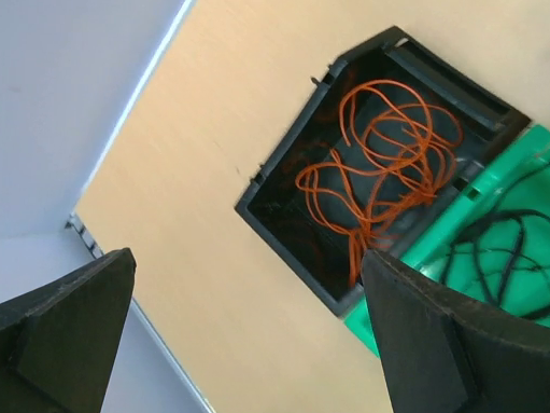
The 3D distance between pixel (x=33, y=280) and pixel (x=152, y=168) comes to 0.21 m.
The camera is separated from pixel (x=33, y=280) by 0.50 m.
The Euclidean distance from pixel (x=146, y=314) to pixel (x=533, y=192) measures 0.42 m.
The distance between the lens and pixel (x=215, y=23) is 0.43 m.
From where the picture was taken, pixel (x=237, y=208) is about 0.34 m away.
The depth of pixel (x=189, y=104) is 0.45 m.
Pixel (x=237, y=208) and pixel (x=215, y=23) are 0.21 m apart.
